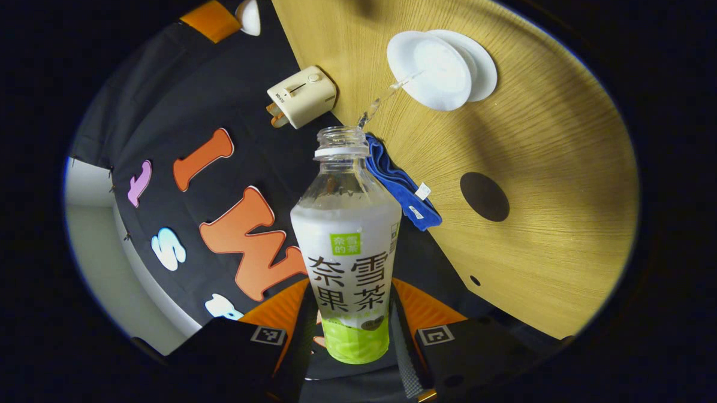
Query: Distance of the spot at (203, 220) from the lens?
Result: The spot at (203, 220) sits about 20.1in away.
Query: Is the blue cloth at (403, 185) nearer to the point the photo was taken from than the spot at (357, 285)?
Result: no
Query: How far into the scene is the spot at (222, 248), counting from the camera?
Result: I'd say 20.3in.
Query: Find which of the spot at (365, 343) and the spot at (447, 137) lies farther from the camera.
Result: The spot at (447, 137) is more distant.
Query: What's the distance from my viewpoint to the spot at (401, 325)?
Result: It's 3.0in away.
